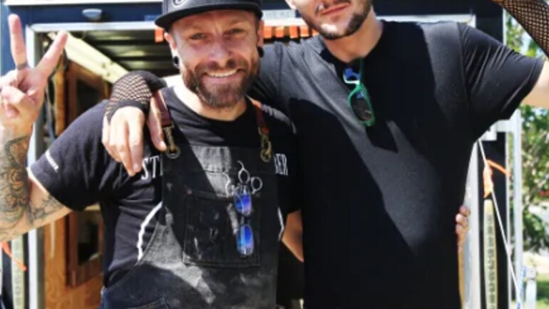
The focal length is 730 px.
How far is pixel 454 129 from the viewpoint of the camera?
2.03m

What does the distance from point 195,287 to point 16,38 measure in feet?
2.65

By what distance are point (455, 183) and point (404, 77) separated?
326 mm

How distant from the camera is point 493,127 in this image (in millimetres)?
3504

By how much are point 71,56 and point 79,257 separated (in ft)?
4.32

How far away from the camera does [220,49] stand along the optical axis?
1969mm

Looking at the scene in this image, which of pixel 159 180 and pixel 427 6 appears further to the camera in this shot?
pixel 427 6

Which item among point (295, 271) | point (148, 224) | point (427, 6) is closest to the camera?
point (148, 224)

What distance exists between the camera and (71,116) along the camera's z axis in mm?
4474

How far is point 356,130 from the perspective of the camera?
6.65 ft

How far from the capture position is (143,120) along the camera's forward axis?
6.29 feet

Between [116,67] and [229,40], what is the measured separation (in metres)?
3.71

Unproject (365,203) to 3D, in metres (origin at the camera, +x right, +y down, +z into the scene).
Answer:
(0.24, 0.13, 1.99)

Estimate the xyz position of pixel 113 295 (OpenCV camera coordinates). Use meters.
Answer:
(-0.44, 0.38, 1.96)

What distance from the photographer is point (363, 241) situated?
1.98 meters

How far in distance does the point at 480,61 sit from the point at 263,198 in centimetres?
72

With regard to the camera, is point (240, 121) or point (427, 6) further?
point (427, 6)

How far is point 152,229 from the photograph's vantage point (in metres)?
1.96

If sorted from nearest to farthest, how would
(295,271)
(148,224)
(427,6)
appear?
(148,224) < (427,6) < (295,271)

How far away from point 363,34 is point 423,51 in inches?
6.9

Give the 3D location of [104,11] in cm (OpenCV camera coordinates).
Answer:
(-85, -72, 359)

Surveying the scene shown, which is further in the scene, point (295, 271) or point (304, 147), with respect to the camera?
point (295, 271)

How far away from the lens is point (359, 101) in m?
2.03
